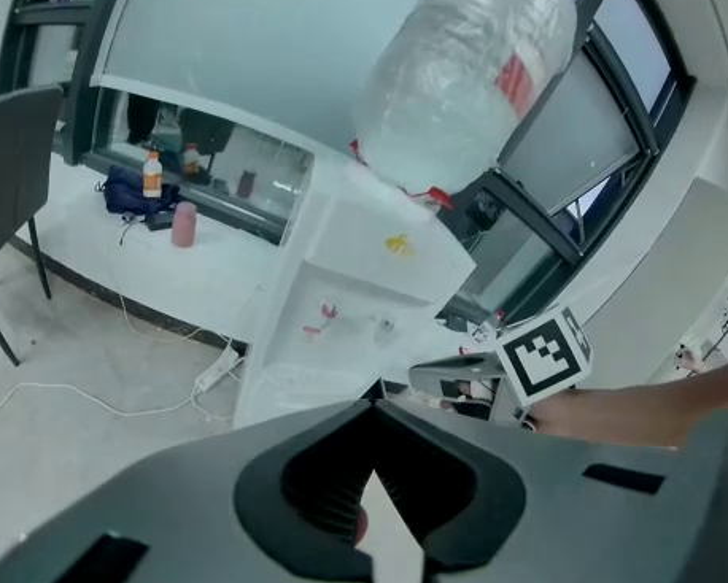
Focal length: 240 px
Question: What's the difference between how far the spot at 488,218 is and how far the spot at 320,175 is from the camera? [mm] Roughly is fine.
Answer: 824

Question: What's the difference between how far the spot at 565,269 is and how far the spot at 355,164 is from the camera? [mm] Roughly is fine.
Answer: 776

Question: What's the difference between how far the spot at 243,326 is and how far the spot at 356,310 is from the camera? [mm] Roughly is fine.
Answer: 404

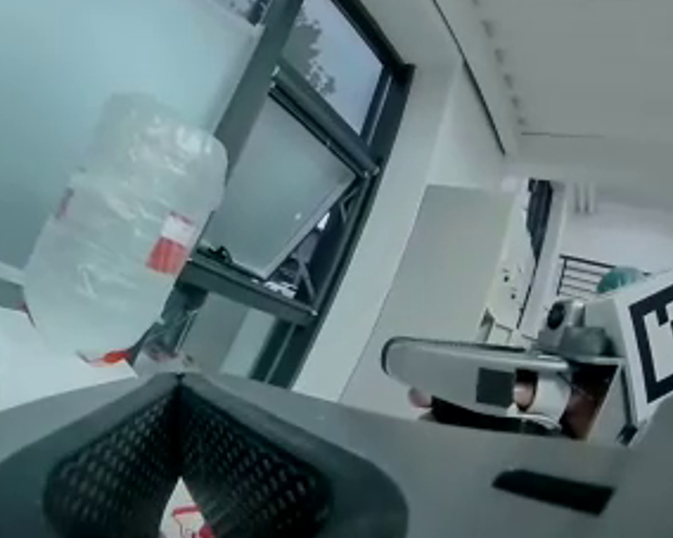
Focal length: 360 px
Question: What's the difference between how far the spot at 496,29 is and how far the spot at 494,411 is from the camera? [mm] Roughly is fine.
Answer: 1700

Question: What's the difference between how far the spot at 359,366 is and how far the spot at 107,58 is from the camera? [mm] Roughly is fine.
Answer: 890

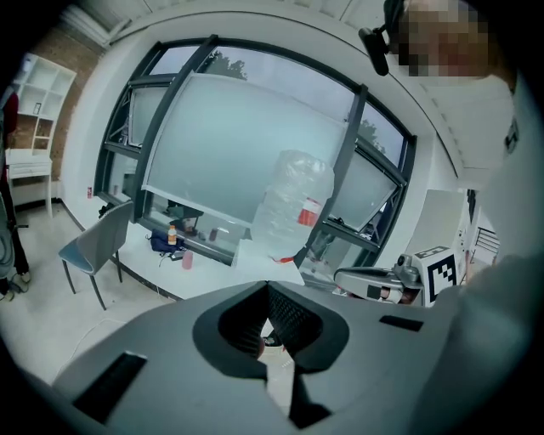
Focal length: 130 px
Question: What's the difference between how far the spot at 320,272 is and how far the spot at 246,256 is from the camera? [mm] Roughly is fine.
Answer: 897

